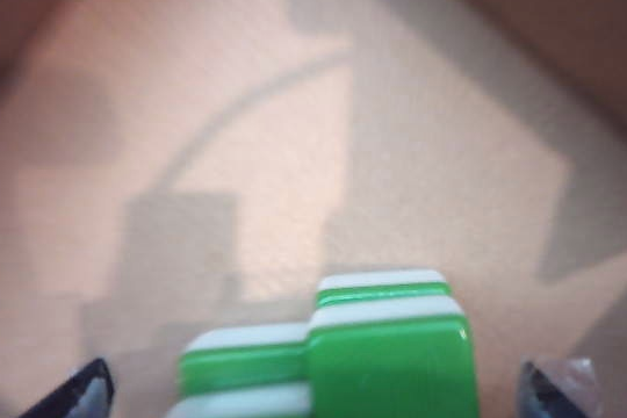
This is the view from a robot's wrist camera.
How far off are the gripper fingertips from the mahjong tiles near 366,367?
10 mm
